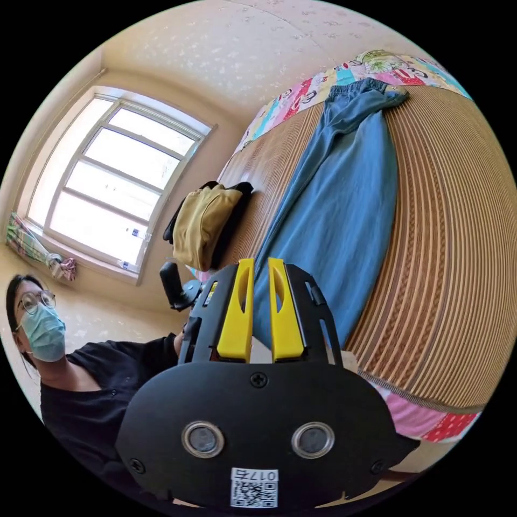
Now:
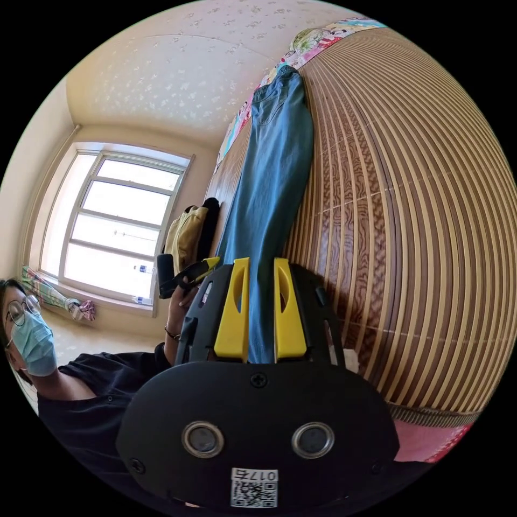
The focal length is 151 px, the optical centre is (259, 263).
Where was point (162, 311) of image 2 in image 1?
[147, 281]
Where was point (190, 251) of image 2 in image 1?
[213, 235]
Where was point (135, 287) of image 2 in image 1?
[123, 251]
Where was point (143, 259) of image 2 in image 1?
[137, 223]
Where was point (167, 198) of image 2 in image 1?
[176, 162]
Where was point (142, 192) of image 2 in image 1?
[152, 150]
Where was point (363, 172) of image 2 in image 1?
[440, 260]
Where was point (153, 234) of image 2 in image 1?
[153, 197]
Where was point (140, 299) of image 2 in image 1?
[126, 264]
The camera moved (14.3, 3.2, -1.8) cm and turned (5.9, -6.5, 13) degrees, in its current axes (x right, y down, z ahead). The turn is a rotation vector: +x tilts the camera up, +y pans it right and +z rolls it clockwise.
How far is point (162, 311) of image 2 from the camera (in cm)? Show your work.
Match in image 1: (147, 281)
Lens distortion: too large to triangulate
Estimated depth: about 137.0 cm
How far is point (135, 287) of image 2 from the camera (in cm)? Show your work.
Match in image 1: (123, 251)
Lens distortion: too large to triangulate
Estimated depth: about 133.9 cm
